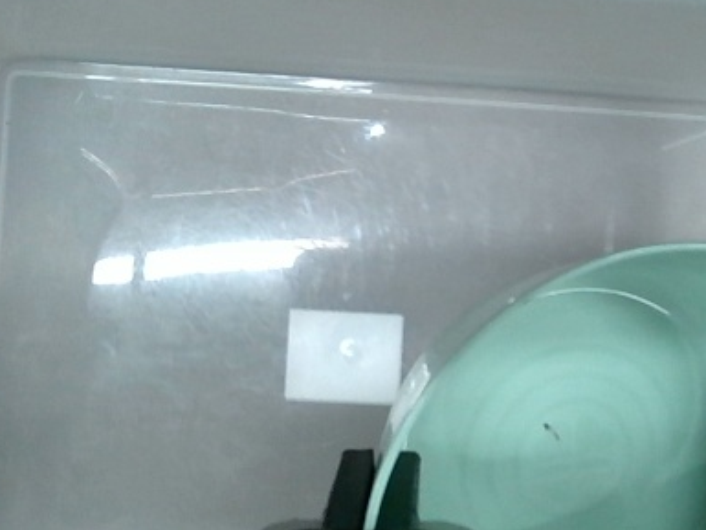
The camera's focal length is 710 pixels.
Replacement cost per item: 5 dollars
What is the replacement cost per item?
5 dollars
So is pixel [288, 74] further from the camera than 10 centimeters, would you say? Format: JSON
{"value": true}
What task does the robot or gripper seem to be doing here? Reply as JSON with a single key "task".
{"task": "gripping a bowl by its rim"}
The bowl at [692, 446] — depth? Use centimeters. Format: JSON
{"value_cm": 18.7}
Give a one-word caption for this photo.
Grasping
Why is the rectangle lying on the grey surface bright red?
The rectangle isn't red; it is white.
Measure how far the bowl at [692, 446] and pixel [222, 453] are from each other. Use centimeters. Format: JSON
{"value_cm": 17.8}
